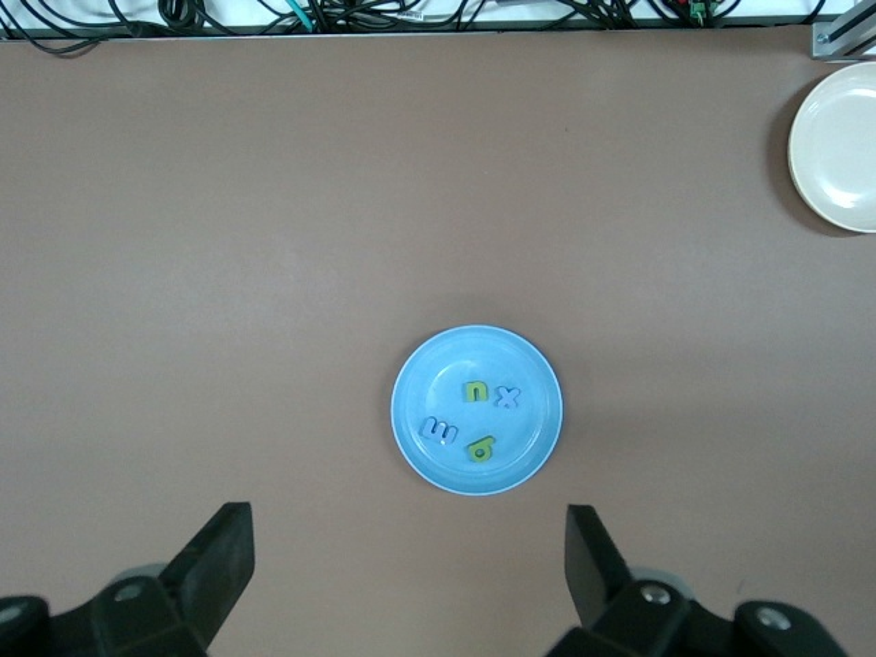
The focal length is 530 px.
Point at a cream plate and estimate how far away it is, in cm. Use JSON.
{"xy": [831, 144], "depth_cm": 63.5}
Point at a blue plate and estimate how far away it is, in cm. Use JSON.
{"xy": [475, 396], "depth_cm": 63.6}
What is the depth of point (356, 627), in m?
0.647
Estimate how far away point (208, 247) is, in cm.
63.3
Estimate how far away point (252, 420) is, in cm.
63.9
